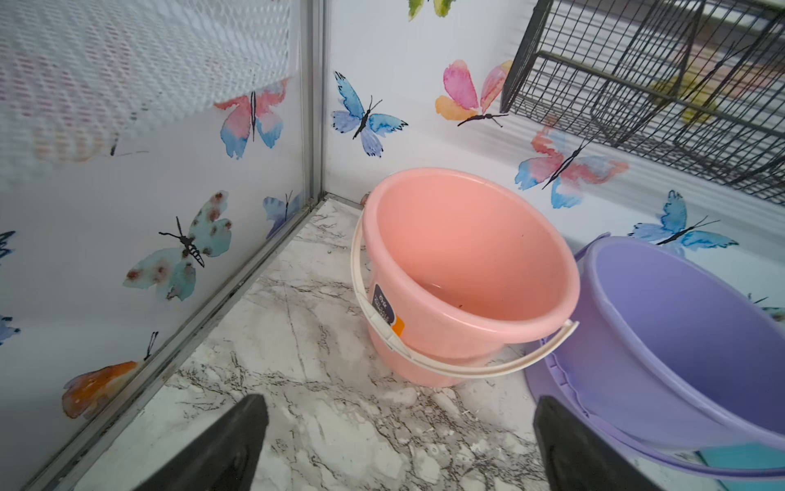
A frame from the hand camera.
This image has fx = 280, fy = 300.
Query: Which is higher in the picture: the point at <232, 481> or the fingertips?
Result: the fingertips
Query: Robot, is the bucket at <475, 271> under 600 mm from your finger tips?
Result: yep
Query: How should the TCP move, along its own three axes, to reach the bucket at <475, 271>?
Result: right 110 mm, then down 109 mm, then forward 266 mm
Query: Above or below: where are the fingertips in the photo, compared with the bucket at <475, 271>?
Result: below
